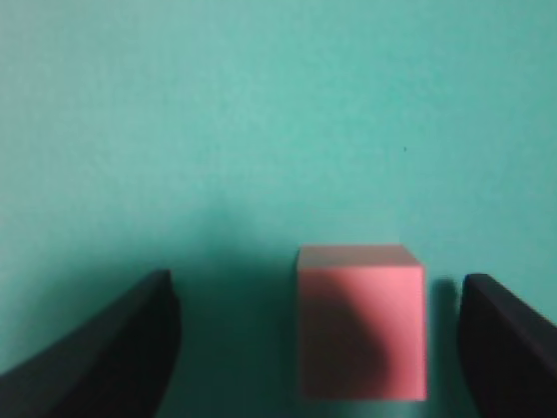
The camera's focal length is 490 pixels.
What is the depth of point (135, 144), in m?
0.140
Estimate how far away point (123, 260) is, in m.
0.141
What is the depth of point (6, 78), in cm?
13.9
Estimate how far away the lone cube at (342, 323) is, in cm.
11.5
